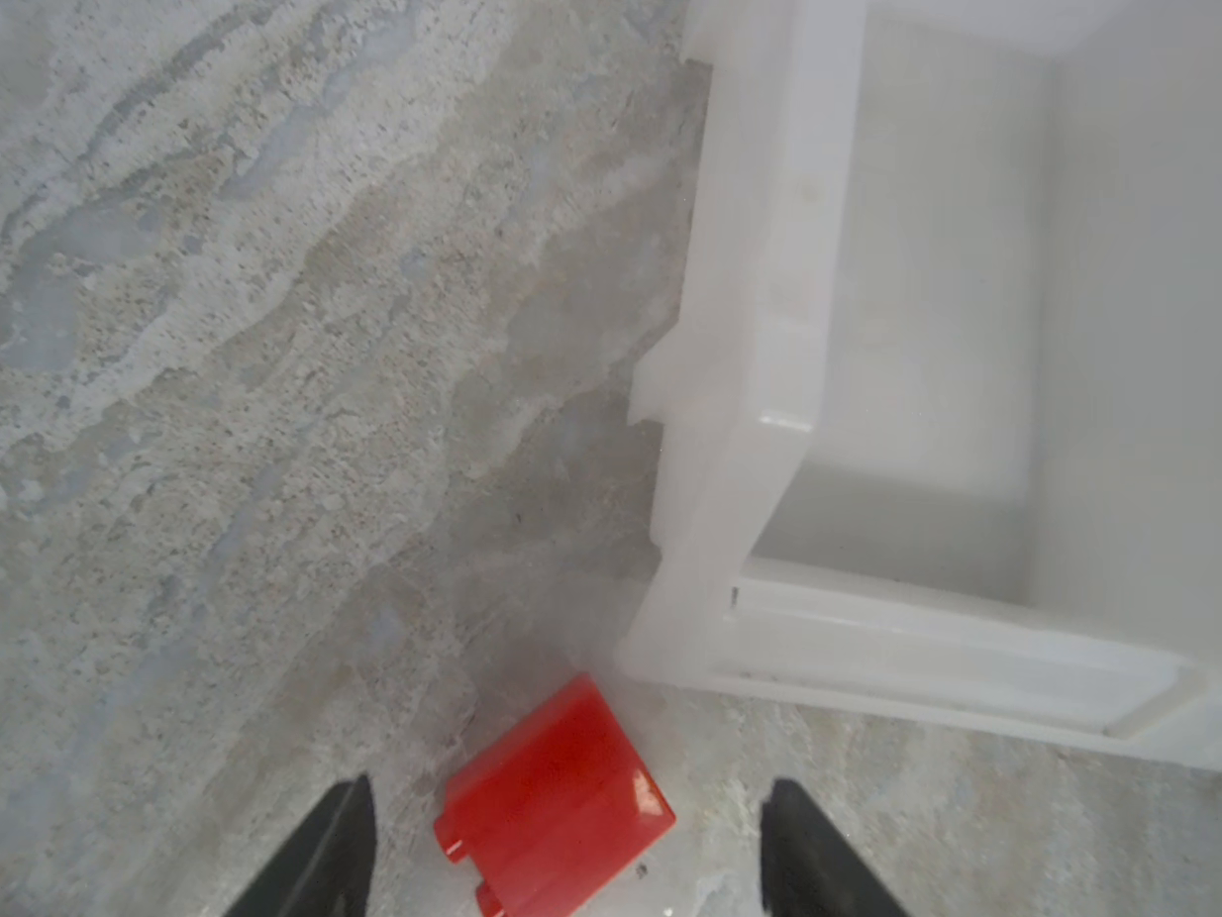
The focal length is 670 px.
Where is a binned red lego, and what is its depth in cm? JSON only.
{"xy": [557, 805], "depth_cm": 13.9}
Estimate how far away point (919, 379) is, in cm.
17.3
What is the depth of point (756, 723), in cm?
16.0
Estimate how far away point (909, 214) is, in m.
0.179
